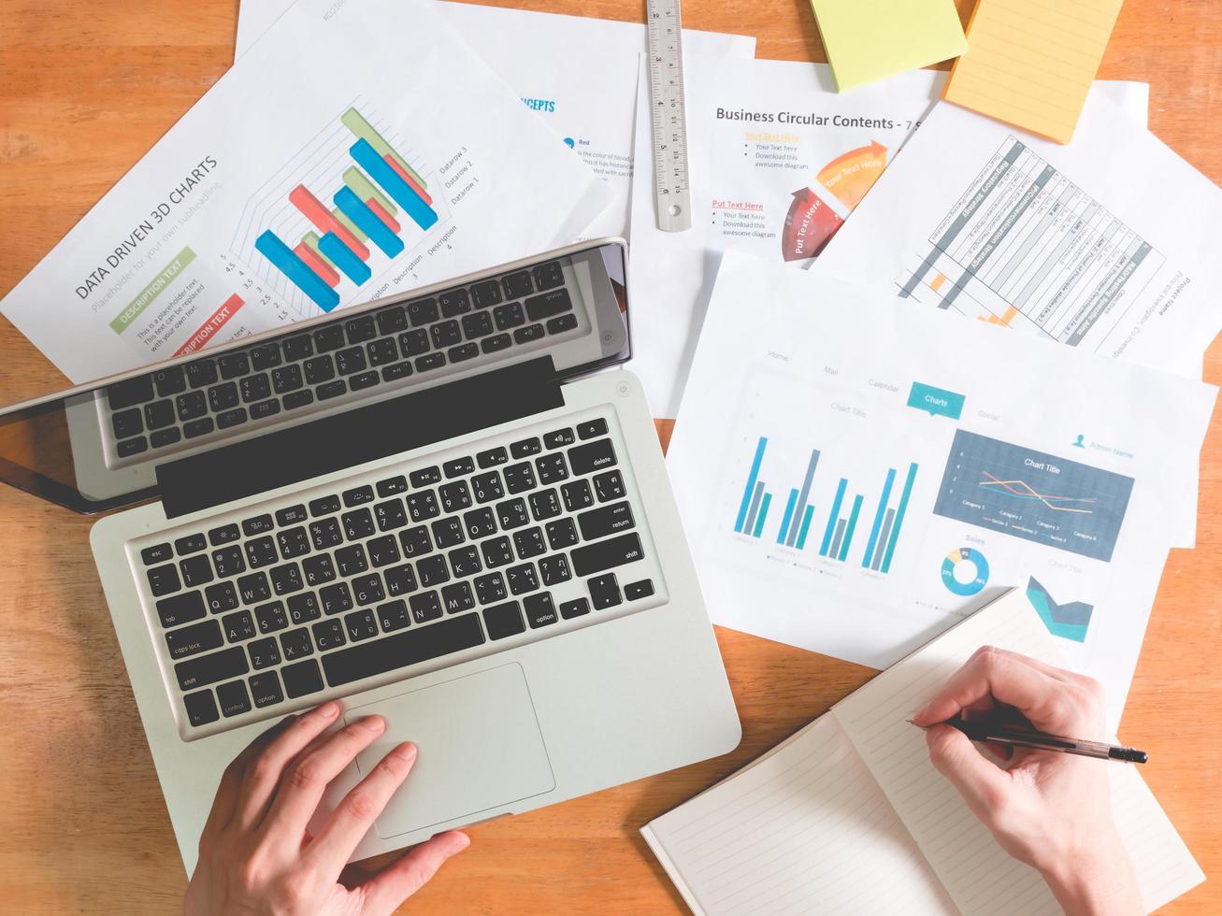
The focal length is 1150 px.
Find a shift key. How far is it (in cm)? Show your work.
Pixel: (608, 554)
Opposite edges: (573, 565), (639, 545)
Size in the image = √((639 - 573)² + (565 - 545)²) = 69 px
Physical size ≈ 3.7 cm
Distance from the camera = focal length × physical size / size in the image = 1150 × 3.7 / 69 = 61.7 cm
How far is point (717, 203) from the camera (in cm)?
69.6
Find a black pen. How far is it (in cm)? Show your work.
Pixel: (1040, 740)
Opposite edges: (908, 721), (1147, 757)
Size in the image = √((1147 - 908)² + (757 - 721)²) = 242 px
Physical size ≈ 13.0 cm
Distance from the camera = focal length × physical size / size in the image = 1150 × 13.0 / 242 = 61.8 cm
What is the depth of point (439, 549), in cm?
62.2
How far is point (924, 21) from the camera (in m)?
0.68
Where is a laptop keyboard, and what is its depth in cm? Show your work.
Pixel: (396, 573)
Opposite edges: (158, 639), (634, 503)
Size in the image = √((634 - 158)² + (639 - 503)²) = 495 px
Physical size ≈ 26.7 cm
Distance from the camera = focal length × physical size / size in the image = 1150 × 26.7 / 495 = 62.0 cm
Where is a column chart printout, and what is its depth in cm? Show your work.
Pixel: (926, 472)
Opposite edges: (676, 427), (1185, 525)
Size in the image = √((1185 - 676)² + (525 - 427)²) = 518 px
Physical size ≈ 30.7 cm
Distance from the camera = focal length × physical size / size in the image = 1150 × 30.7 / 518 = 68.2 cm
